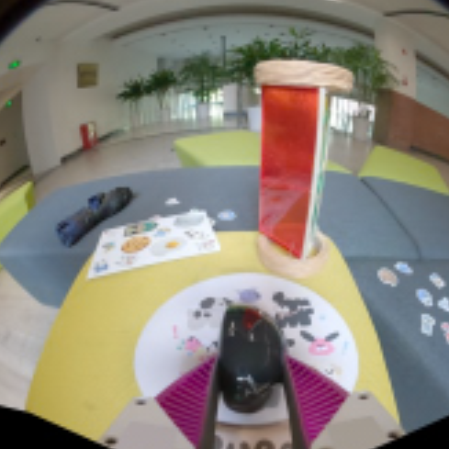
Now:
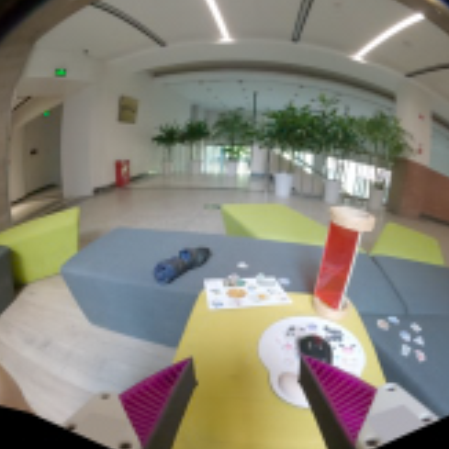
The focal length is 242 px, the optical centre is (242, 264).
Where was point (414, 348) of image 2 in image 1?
[440, 319]
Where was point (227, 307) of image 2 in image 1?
[112, 270]
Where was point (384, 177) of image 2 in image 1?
[368, 110]
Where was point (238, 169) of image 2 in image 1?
[210, 111]
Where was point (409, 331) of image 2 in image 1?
[428, 289]
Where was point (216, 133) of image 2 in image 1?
[183, 78]
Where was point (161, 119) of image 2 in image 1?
[124, 76]
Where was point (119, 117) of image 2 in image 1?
[79, 83]
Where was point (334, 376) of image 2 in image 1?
on the gripper
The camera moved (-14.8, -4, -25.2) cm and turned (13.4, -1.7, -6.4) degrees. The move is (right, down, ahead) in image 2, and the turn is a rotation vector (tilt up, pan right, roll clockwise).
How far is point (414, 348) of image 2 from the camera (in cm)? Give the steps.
In image 1: (440, 319)
Lens distortion: too large to triangulate
Depth by eye ≈ 49.1 cm
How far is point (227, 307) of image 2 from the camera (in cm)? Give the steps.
In image 1: (112, 270)
Lens distortion: too large to triangulate
Depth by eye ≈ 56.7 cm
